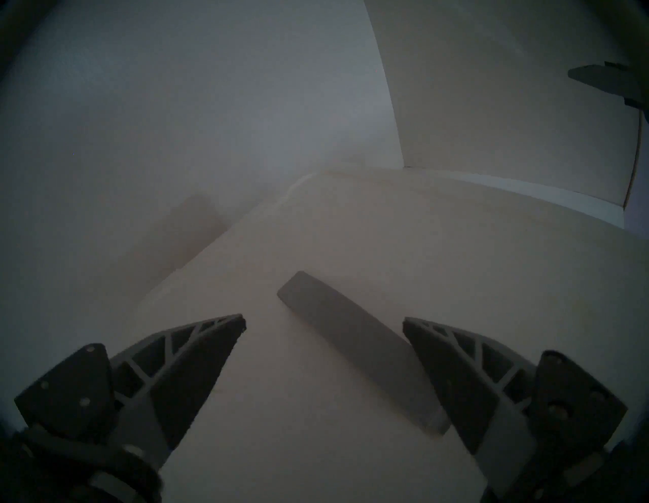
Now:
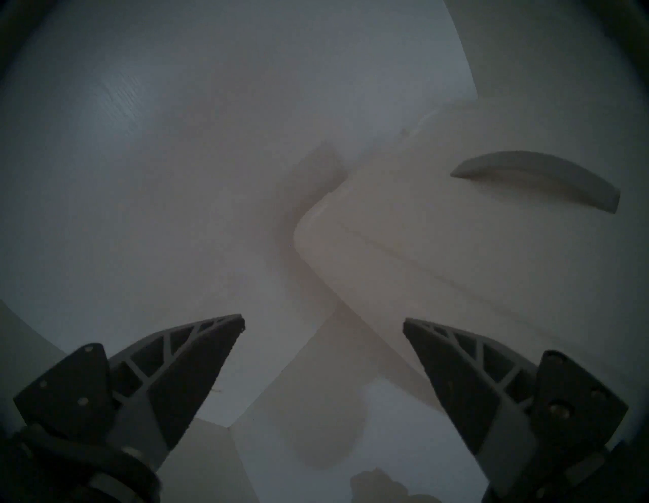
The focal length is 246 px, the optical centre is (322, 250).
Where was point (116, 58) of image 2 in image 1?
out of view
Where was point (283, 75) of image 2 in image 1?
[143, 120]
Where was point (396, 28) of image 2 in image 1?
[302, 57]
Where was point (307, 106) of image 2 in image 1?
[173, 154]
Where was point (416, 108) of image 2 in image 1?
[321, 151]
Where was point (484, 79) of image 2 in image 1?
[407, 116]
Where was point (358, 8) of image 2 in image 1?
[253, 33]
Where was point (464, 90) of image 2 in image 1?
[383, 127]
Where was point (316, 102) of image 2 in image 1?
[186, 149]
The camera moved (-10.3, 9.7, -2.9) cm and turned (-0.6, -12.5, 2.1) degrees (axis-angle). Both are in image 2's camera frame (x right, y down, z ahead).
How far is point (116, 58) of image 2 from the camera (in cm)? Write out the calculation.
In image 1: out of view, so can't triangulate
Depth ≈ 20.8 cm
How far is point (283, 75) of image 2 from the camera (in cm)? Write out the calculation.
In image 1: (143, 120)
Lens distortion: too large to triangulate
Depth ≈ 32.4 cm
